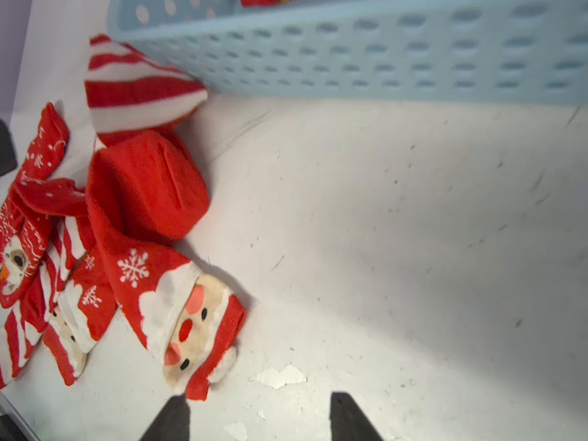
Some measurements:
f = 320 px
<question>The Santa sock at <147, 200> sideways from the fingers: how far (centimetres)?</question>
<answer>left 7.9</answer>
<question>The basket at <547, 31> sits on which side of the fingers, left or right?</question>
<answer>right</answer>
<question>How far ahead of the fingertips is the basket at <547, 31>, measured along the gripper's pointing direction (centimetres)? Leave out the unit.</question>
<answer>4.4</answer>
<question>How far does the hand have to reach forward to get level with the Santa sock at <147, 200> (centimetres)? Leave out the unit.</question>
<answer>14.8</answer>
